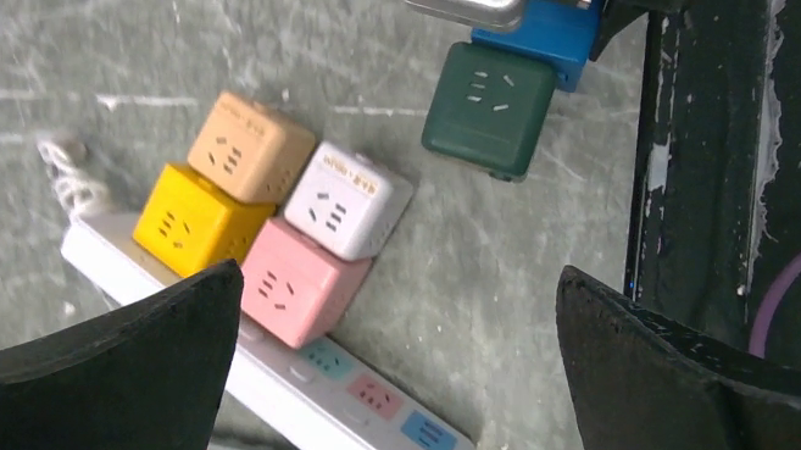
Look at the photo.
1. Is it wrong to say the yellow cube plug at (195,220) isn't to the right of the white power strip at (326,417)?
No.
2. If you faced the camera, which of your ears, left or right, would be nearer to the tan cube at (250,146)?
Right.
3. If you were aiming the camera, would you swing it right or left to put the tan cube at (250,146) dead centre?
Left.
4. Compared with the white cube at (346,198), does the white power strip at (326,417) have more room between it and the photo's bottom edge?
No.
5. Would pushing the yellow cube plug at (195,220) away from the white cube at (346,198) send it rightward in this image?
No.
